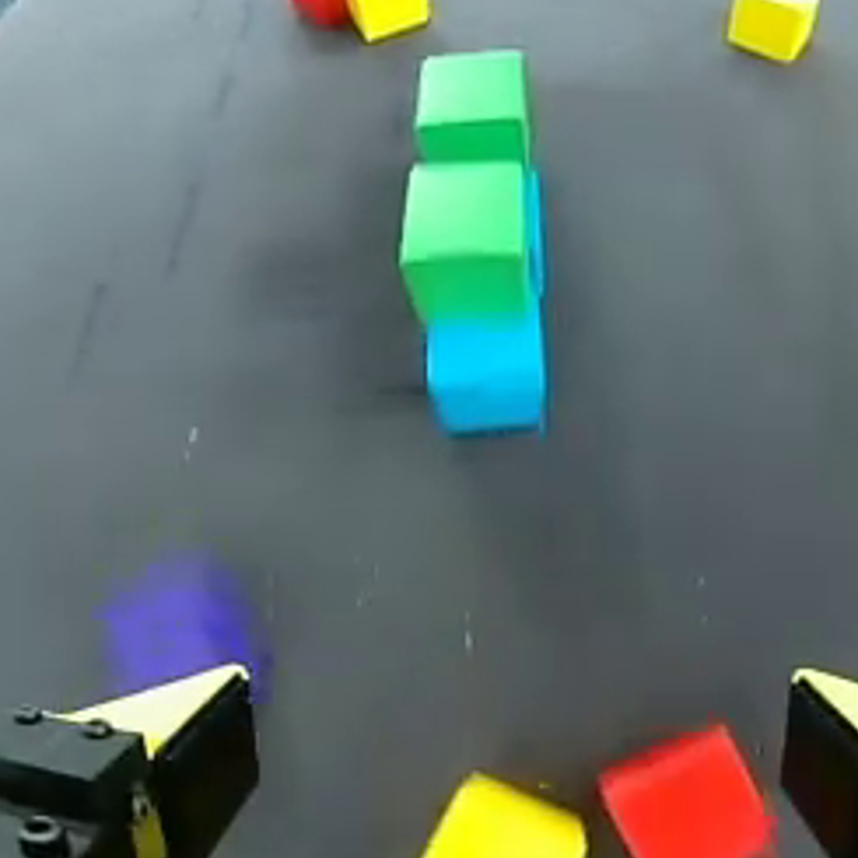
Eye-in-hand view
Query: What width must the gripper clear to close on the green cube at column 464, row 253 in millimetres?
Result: The green cube at column 464, row 253 has a width of 29 mm.
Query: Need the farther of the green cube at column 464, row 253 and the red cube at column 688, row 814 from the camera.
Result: When the green cube at column 464, row 253 and the red cube at column 688, row 814 are compared by camera distance, the farther is the green cube.
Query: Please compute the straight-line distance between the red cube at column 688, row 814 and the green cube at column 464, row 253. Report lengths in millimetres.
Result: The red cube at column 688, row 814 and the green cube at column 464, row 253 sit about 139 mm from each other.
